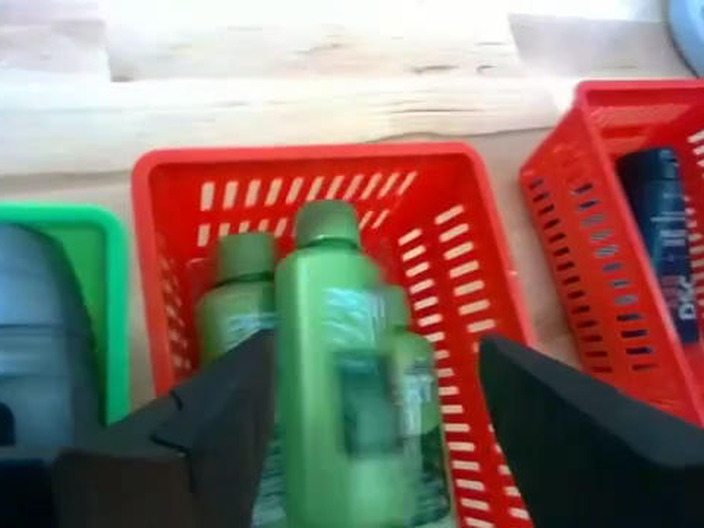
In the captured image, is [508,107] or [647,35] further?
[647,35]

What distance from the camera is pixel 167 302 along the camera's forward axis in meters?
0.123

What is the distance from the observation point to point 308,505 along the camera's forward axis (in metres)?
0.130

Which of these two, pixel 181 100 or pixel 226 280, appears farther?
pixel 181 100

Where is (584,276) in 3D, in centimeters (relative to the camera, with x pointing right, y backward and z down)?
(10.5, -21.8, 0.6)

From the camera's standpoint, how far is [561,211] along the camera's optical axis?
0.222 metres

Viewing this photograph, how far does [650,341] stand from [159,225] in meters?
0.187

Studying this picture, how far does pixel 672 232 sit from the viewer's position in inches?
9.71

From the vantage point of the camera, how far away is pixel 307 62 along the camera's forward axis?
0.726 ft

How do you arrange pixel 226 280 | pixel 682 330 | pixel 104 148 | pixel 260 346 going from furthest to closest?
1. pixel 682 330
2. pixel 104 148
3. pixel 226 280
4. pixel 260 346

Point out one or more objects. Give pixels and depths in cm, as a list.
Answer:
- red basket (304, 191): 15.8 cm
- green tube (333, 382): 13.9 cm

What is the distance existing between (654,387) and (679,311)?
0.259 ft

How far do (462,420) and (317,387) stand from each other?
0.209ft

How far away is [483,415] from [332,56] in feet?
0.568

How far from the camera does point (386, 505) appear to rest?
0.130 meters

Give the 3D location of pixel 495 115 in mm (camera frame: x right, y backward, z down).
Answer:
(76, -256, -79)

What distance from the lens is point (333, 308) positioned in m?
0.146

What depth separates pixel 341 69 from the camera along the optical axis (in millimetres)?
227
